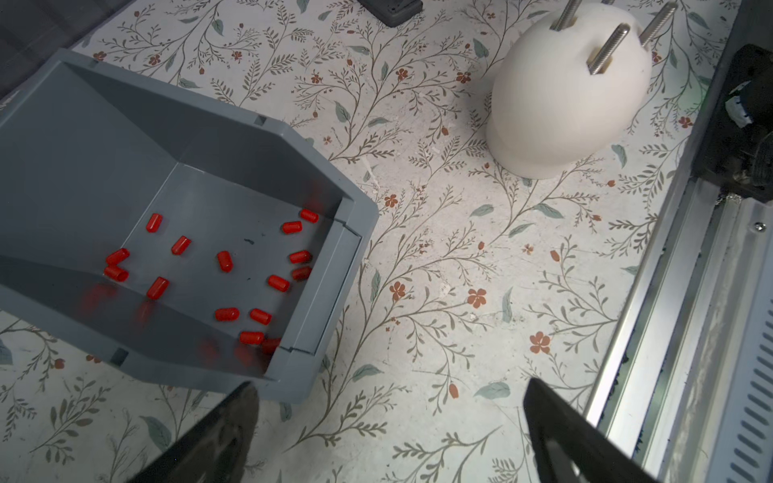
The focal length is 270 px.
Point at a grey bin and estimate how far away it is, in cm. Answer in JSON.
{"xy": [119, 148], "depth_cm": 23.3}
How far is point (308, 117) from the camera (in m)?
0.320
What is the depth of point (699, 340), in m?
0.238
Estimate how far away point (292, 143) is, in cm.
17.3
